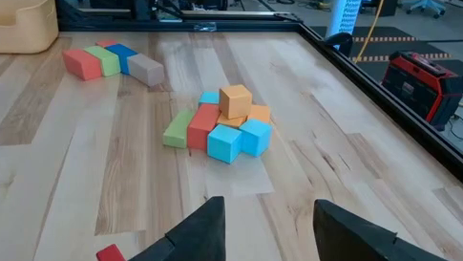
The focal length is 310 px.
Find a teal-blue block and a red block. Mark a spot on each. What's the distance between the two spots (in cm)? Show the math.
Teal-blue block: at (223, 137), depth ≈ 34.6 cm
Red block: at (202, 123), depth ≈ 36.2 cm
Difference in the image plane ≈ 3.0 cm
Depth difference = 36.2 - 34.6 = 1.6 cm
Distance = √(difference in the image plane² + depth difference²) = √(3.0² + 1.6²) = 3.4 cm
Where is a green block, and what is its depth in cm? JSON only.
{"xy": [109, 58], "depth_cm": 49.6}
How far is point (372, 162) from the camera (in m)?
0.383
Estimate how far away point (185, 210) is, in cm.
29.9
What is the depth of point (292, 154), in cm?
38.2
